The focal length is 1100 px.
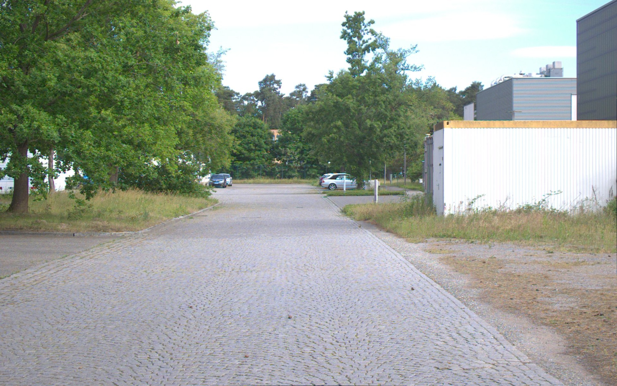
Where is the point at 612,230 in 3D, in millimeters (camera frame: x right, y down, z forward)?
(6281, 845, 22570)

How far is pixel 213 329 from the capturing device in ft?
35.2

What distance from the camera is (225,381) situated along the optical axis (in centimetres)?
801

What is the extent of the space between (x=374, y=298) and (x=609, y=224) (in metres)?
14.6

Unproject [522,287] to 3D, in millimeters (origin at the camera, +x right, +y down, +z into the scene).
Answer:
(2854, 1284, 14547)

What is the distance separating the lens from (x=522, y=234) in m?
24.4

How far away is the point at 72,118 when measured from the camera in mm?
26711

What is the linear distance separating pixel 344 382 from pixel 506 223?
17.8 metres

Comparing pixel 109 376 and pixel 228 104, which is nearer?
pixel 109 376

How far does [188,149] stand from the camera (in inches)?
2161

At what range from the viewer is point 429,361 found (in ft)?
29.6

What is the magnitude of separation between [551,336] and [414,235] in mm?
15274

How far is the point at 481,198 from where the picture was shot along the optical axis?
93.4 ft

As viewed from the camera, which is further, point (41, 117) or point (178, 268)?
point (41, 117)

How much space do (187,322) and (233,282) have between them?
3.87 m

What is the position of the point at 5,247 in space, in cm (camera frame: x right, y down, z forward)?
(-610, 118, 2232)

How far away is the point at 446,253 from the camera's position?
66.7 feet

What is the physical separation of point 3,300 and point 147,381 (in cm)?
593

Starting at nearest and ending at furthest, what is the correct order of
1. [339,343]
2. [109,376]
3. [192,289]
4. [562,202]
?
[109,376] < [339,343] < [192,289] < [562,202]

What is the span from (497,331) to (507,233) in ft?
47.5

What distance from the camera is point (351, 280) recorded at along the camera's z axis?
1539 cm

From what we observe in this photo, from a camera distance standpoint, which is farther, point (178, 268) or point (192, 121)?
point (192, 121)

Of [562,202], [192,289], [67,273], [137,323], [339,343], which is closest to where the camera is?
[339,343]
